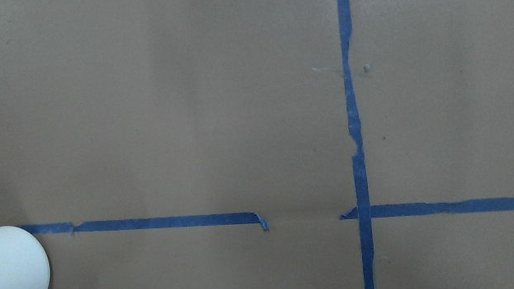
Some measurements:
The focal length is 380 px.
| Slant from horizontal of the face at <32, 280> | 87 deg |
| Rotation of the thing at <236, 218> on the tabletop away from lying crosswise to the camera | 5 deg |
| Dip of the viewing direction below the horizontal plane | 78 deg |
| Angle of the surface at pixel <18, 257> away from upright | 2 deg |
